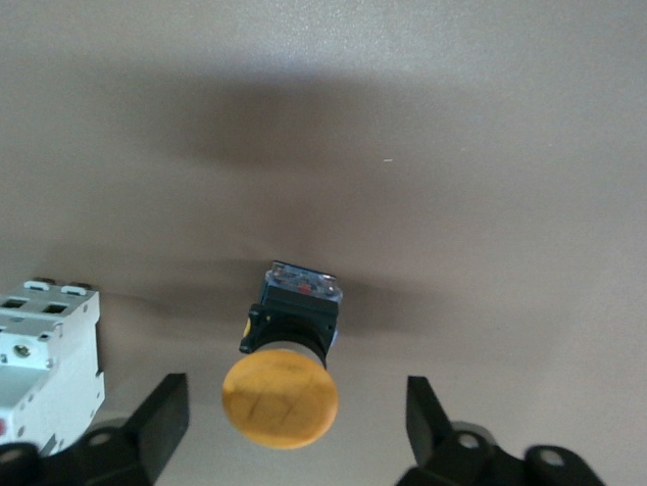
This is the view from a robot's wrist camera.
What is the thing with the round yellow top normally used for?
It's a push button, pressed to switch an electrical circuit or machine on or off.
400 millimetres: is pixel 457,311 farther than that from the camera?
no
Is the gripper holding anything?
No, it's empty.
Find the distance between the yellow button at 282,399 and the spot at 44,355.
about 106 millimetres
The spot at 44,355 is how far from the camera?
about 160 millimetres
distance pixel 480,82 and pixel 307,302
about 119 millimetres
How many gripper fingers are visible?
Two.
